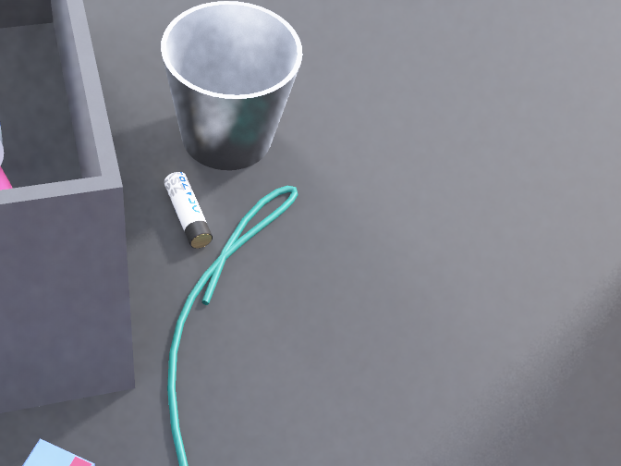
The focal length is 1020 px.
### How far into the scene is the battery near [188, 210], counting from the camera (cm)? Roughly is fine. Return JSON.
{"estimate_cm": 60}

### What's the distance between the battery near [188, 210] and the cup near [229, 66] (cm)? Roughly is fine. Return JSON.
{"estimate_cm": 11}

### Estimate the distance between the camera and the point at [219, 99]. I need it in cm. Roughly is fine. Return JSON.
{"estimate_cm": 58}

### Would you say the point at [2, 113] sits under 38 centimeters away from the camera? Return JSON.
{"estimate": false}

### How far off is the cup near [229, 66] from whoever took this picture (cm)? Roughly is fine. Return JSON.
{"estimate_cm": 66}

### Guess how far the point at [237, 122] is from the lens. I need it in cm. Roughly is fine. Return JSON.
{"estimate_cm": 60}

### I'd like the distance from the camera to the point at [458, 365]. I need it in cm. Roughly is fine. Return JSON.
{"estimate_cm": 58}

